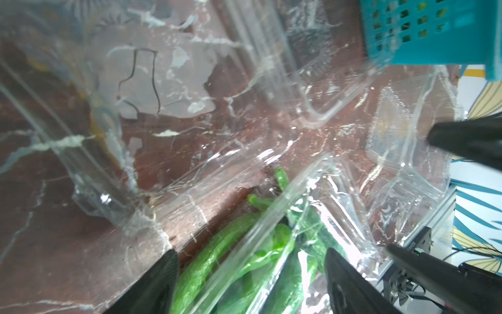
Horizontal move in the image needed to bring the teal basket at (441, 32) to the pepper at (190, 281): left.
Vertical direction of the pepper at (190, 281) from the teal basket at (441, 32) in the frame: down
